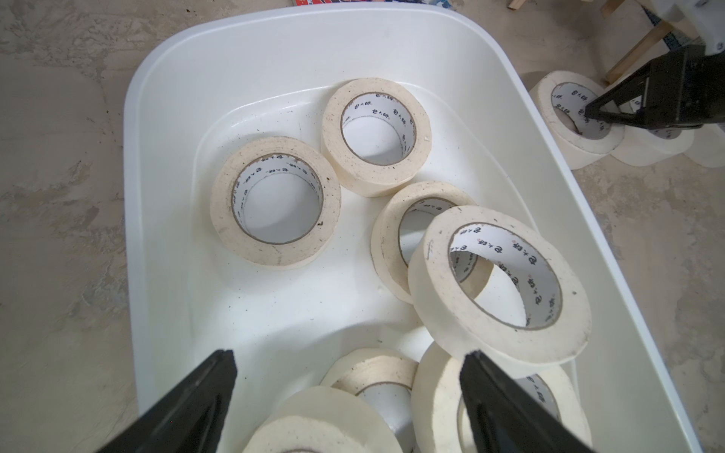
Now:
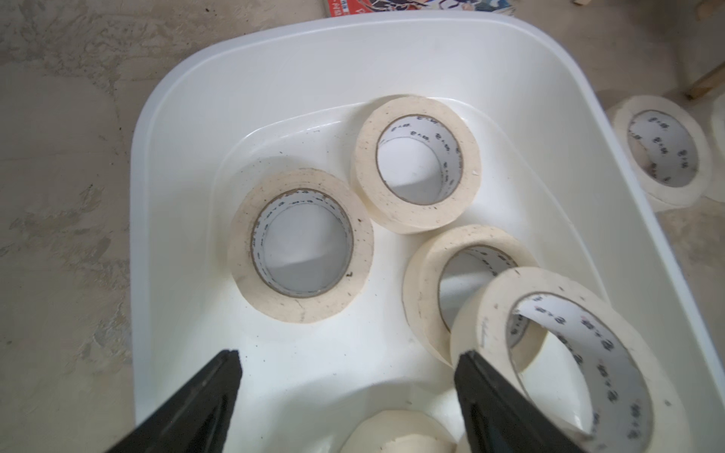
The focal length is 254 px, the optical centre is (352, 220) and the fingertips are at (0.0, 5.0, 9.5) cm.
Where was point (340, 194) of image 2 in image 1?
[310, 158]
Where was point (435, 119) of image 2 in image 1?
[391, 96]
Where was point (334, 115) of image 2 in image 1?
[304, 97]
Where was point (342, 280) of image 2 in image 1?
[314, 228]
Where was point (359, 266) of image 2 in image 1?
[328, 216]
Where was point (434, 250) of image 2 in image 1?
[394, 202]
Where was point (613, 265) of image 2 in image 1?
[541, 206]
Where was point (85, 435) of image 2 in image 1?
[74, 387]
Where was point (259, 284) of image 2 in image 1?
[239, 233]
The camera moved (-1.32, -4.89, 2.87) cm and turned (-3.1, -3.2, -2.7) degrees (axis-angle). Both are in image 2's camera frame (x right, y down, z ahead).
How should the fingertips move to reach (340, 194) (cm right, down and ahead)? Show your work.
Match in image 1: (310, 158)
Lens distortion: small
Without the rotation = (310, 158) rotated by (3.1, 3.2, 2.7) degrees = (327, 142)
Disparity in y = 142 − 194 = -52 px
Pixels from centre = 142 − 220 = -78 px
Depth = (focal length × move down − pixels from centre × move ahead) ÷ disparity = (254 × (-4.89) − (-78) × 2.87) ÷ (-52) = (-1242.06 − (-223.86)) ÷ (-52) = -1018.2 ÷ (-52) = 19.6 cm
Right of the camera ≈ -0.9 cm
Down from the camera ≈ -1.8 cm
Offset = (right, down, depth) − fingertips = (-0.9, -1.8, 19.6) − (0.0, 5.0, 9.5) = (-0.9, -6.8, 10.1) cm
Between the fingers? no
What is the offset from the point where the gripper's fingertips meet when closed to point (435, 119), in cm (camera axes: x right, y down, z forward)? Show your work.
Match in image 1: (391, 96)
Lens distortion: small, but non-square pixels can throw off triangulation
Estimated depth ≈ 22.9 cm
Right of the camera ≈ 7.5 cm
Down from the camera ≈ -8.5 cm
Offset = (right, down, depth) − fingertips = (7.5, -8.5, 22.9) − (0.0, 5.0, 9.5) = (7.5, -13.5, 13.4) cm
Between the fingers? no
